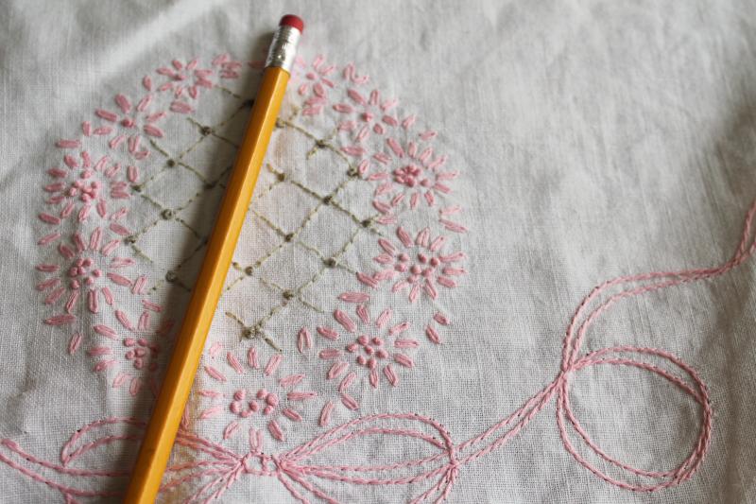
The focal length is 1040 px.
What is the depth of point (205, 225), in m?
0.278
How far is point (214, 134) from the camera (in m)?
0.290
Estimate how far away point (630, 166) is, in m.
0.293
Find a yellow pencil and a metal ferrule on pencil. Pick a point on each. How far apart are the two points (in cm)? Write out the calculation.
Yellow pencil: pixel (214, 269), depth ≈ 26.5 cm
Metal ferrule on pencil: pixel (283, 48), depth ≈ 29.6 cm
Difference across the image ≈ 6.4 cm
Depth difference = 29.6 - 26.5 = 3.1 cm
Distance = sqrt(difference across the image^2 + depth difference^2) = sqrt(6.4^2 + 3.1^2) = 7.1 cm
